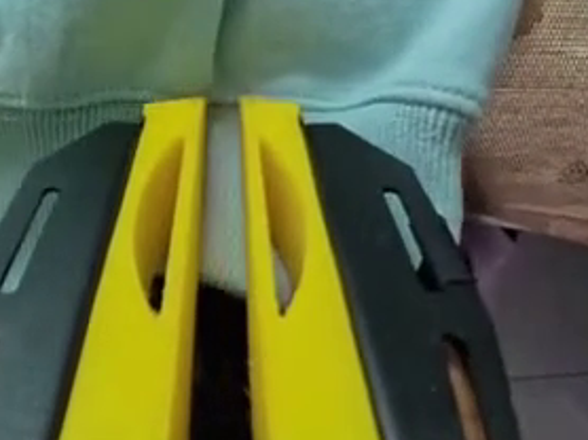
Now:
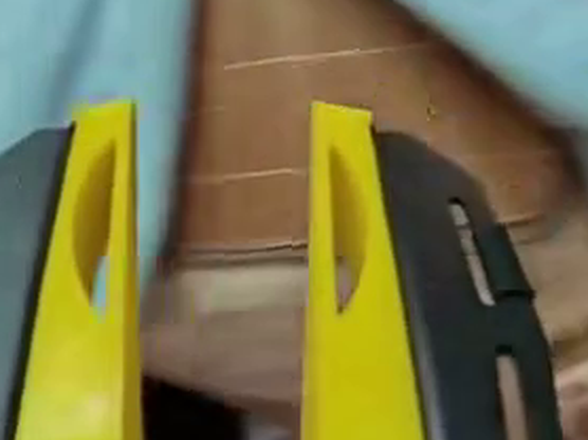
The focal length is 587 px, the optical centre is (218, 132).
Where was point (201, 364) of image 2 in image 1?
out of view
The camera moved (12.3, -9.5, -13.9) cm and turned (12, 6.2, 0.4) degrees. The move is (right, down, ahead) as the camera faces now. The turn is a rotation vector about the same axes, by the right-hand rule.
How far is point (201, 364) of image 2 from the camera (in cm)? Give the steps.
In image 1: out of view, so can't triangulate
Estimated depth ≈ 33.1 cm
